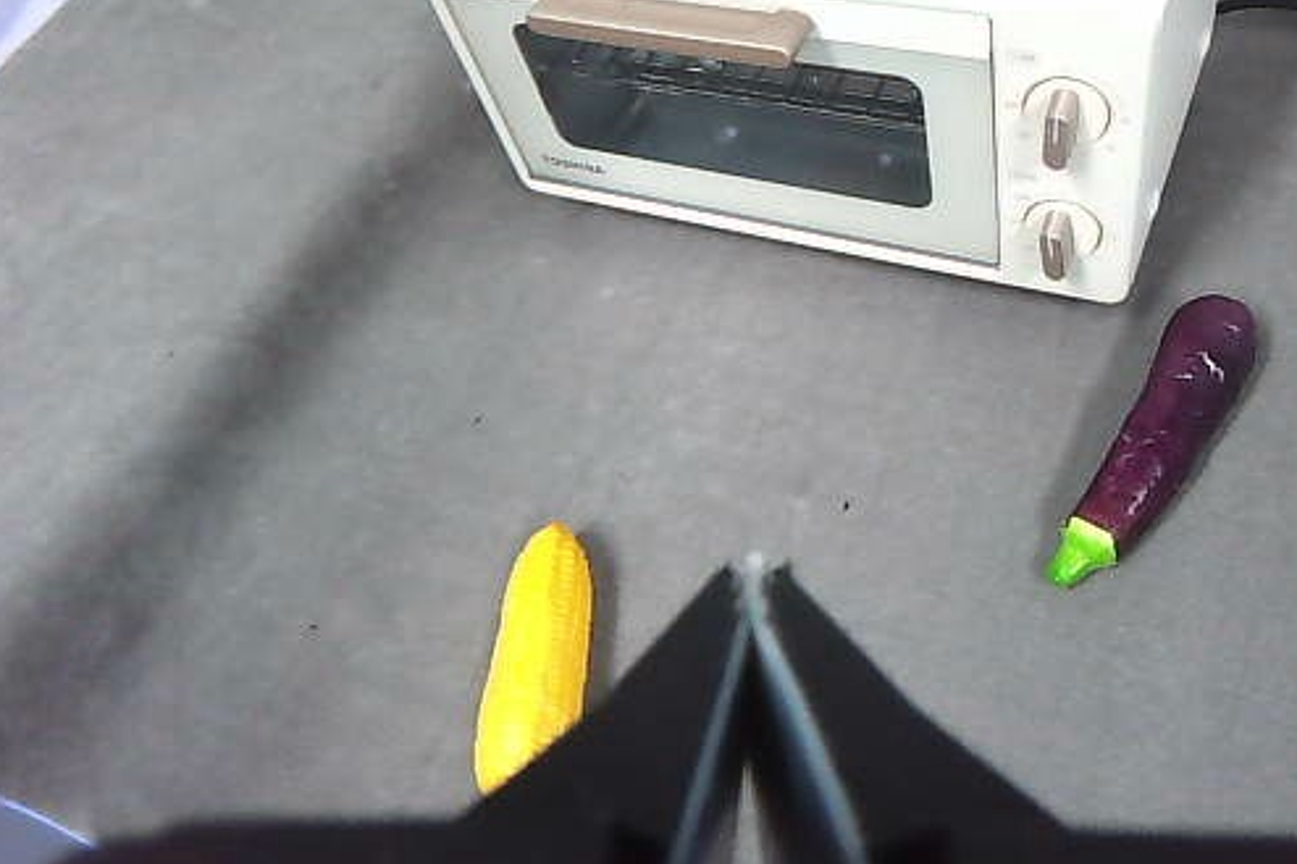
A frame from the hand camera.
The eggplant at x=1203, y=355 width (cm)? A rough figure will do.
4 cm
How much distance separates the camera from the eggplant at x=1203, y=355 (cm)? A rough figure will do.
55 cm
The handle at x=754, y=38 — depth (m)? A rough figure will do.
0.51 m
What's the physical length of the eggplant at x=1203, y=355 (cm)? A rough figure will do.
15 cm
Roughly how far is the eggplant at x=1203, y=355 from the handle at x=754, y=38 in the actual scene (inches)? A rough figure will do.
10 in
